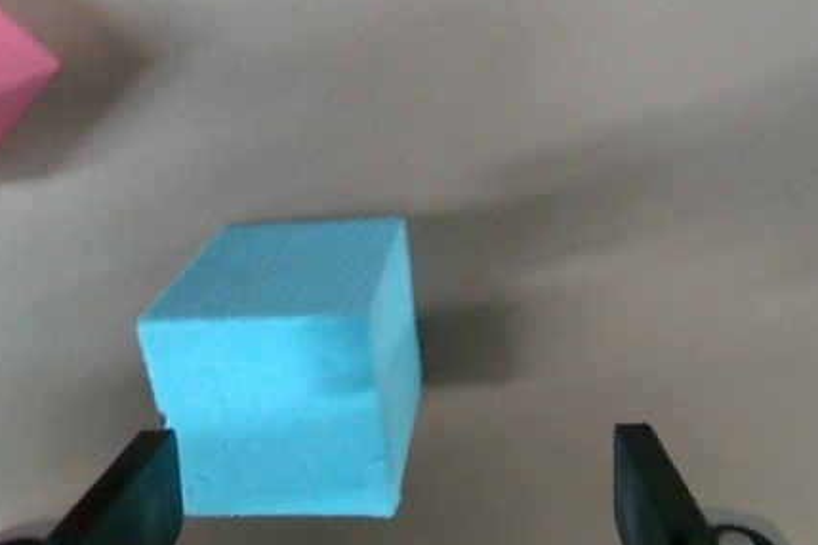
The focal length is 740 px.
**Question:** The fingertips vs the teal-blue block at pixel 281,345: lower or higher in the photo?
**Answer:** In the photo, the fingertips appear lower than the teal-blue block at pixel 281,345.

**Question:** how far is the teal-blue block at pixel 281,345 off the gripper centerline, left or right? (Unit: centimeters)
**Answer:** About 2.8 centimeters to the left.

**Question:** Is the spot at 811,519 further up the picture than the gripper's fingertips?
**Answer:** No.

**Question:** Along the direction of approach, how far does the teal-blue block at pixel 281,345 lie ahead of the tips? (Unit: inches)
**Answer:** The teal-blue block at pixel 281,345 is 0.3 inches ahead.

